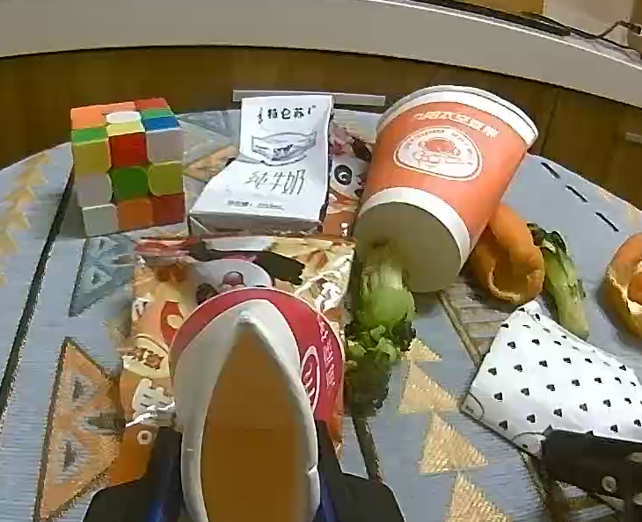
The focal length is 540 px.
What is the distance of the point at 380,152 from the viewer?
278mm

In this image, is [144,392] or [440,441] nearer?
[144,392]

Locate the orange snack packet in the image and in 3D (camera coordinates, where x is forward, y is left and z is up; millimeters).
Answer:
(156,326), at (178, 56, -22)

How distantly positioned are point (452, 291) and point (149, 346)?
0.152 meters

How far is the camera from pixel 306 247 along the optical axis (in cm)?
20.1

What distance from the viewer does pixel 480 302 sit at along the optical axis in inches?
10.10

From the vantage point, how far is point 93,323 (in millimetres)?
211

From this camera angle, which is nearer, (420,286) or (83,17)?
(420,286)

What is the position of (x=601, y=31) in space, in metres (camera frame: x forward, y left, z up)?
(1.178, -0.739, 0.600)

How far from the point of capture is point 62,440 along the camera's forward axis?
161mm

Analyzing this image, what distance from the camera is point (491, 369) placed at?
20.2 centimetres

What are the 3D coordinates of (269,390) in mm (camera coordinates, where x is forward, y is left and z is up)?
(94, 9, -23)

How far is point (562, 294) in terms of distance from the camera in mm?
255

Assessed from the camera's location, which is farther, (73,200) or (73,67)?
(73,67)

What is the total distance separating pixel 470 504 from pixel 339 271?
0.093 m

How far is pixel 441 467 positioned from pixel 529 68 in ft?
1.542

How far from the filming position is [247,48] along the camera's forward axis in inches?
16.91

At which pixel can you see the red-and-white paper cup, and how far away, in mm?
(246,431), 94 mm

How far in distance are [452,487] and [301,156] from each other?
7.11 inches
